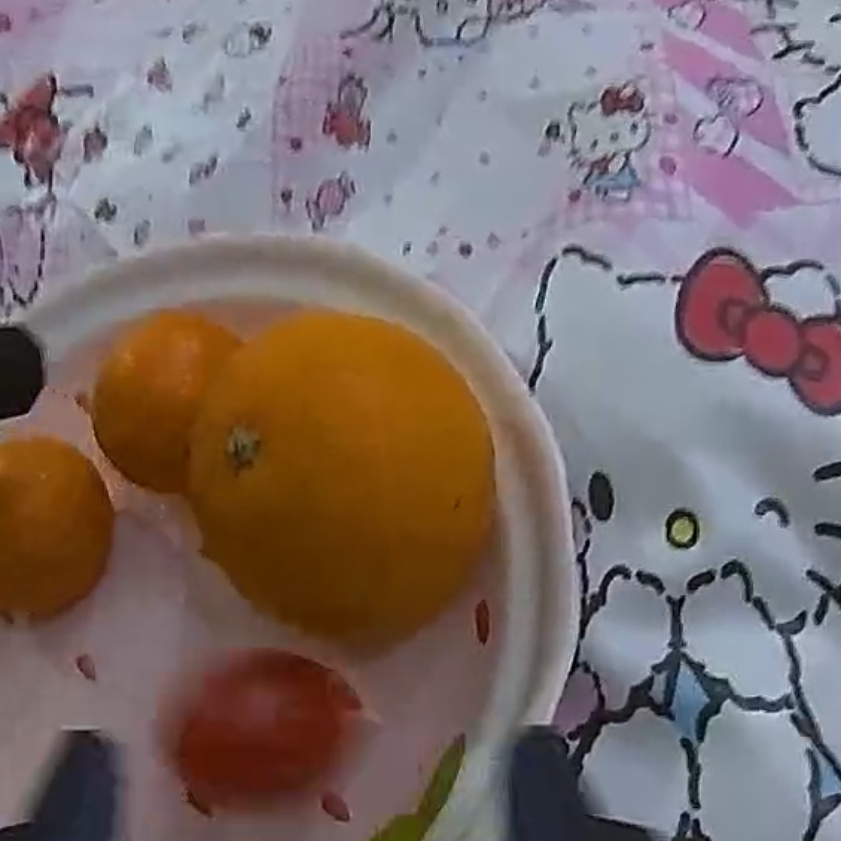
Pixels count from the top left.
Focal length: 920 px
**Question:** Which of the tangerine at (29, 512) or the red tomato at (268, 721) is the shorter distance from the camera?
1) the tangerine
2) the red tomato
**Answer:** 2

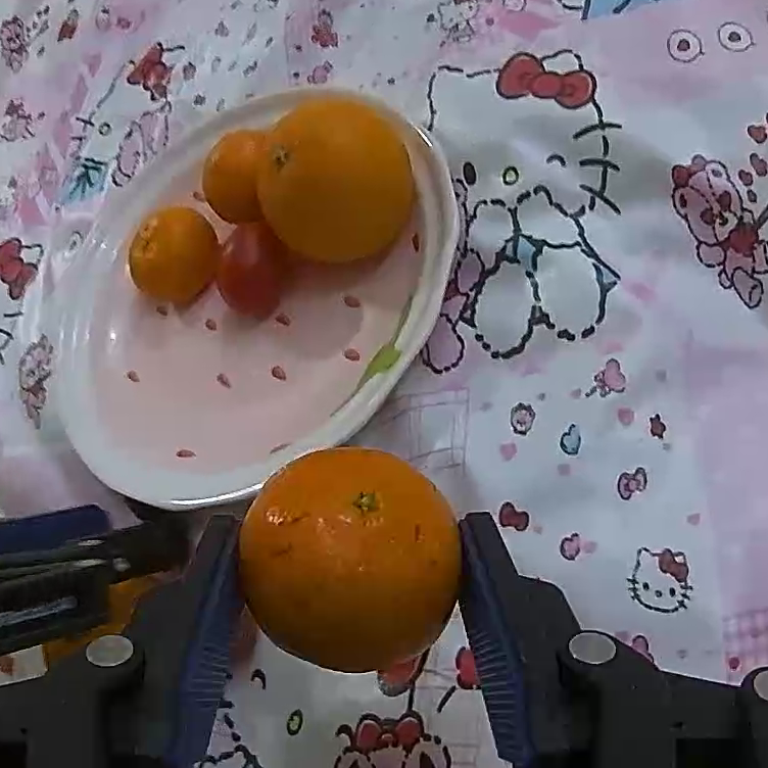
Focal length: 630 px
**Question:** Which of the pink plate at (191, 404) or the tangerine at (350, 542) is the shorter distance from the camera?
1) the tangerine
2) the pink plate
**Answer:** 1

